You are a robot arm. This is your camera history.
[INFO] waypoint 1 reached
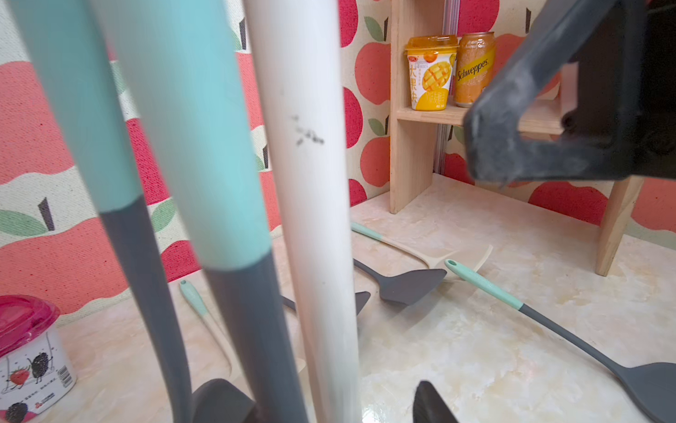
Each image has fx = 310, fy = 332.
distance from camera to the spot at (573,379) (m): 0.329
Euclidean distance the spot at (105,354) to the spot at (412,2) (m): 0.704
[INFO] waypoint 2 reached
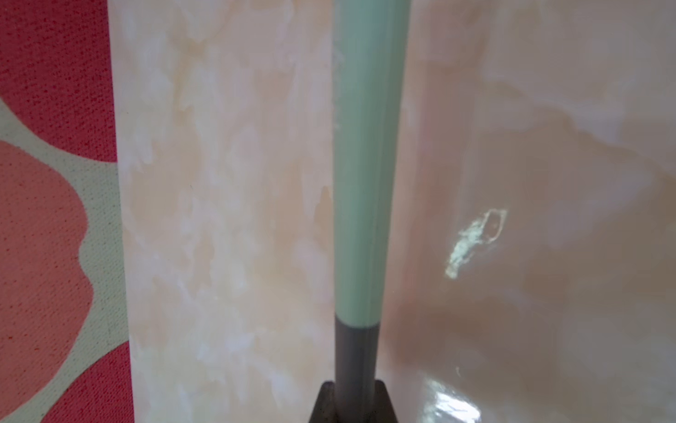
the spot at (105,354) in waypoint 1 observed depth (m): 0.418
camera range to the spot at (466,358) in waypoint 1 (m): 0.365
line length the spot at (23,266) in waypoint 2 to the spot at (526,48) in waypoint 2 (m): 0.345
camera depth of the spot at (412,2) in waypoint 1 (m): 0.559
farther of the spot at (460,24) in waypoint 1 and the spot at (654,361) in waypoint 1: spot at (460,24) in waypoint 1
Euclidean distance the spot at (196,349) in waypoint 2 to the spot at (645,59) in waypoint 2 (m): 0.216
